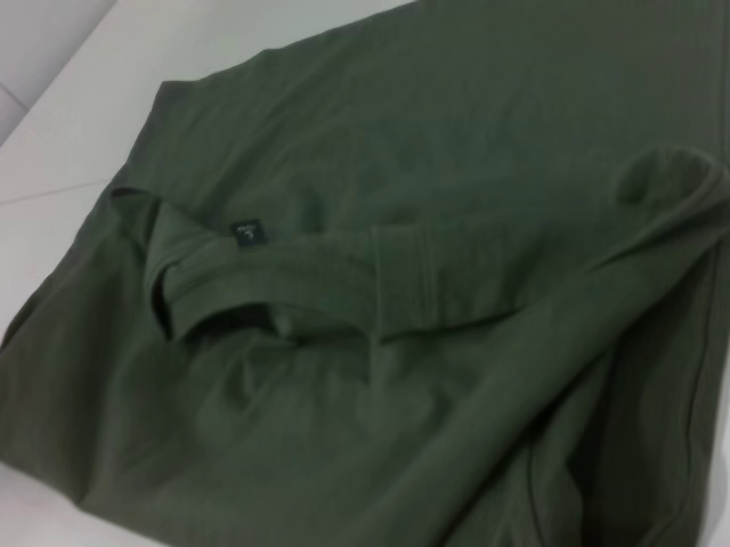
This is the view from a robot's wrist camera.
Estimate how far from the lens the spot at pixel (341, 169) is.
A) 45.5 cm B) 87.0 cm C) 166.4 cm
A
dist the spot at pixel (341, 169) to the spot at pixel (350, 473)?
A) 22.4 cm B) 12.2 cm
A
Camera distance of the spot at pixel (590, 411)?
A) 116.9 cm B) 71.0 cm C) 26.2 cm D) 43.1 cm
C
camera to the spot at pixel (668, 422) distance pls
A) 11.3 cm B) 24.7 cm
B
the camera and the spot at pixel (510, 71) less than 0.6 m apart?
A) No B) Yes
B
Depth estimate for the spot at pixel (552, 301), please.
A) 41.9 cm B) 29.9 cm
B
